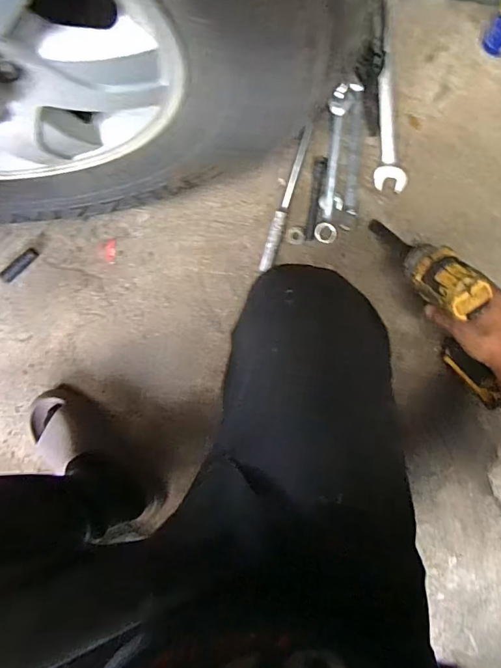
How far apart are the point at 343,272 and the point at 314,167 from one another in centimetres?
17.2

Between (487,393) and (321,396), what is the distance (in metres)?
0.315

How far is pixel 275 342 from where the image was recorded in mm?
441

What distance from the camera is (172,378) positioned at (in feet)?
2.631

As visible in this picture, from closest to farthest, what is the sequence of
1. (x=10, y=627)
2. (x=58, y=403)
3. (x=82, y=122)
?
(x=10, y=627), (x=82, y=122), (x=58, y=403)

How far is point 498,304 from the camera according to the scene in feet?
1.771

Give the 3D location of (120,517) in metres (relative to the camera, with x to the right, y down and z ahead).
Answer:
(-0.222, 0.314, 0.784)

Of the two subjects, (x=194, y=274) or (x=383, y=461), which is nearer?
(x=383, y=461)

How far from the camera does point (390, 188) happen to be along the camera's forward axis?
2.345 ft

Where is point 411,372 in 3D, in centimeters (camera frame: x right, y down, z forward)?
(26.6, 6.3, 75.6)

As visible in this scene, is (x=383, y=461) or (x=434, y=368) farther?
(x=434, y=368)

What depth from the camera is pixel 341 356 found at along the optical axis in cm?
45.1

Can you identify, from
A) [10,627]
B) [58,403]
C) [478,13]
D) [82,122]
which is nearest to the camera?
[10,627]

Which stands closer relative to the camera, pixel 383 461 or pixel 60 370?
pixel 383 461

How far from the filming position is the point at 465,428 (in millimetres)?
737

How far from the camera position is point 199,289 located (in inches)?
30.93

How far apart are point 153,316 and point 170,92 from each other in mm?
428

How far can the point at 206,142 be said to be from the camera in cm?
50.1

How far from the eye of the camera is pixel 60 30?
351mm

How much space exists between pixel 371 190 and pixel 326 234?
0.316ft

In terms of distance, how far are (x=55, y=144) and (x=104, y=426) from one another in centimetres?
47.9

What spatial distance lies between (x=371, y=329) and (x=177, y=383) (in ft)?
1.389

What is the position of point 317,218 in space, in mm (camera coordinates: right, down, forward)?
(108, -185, 733)
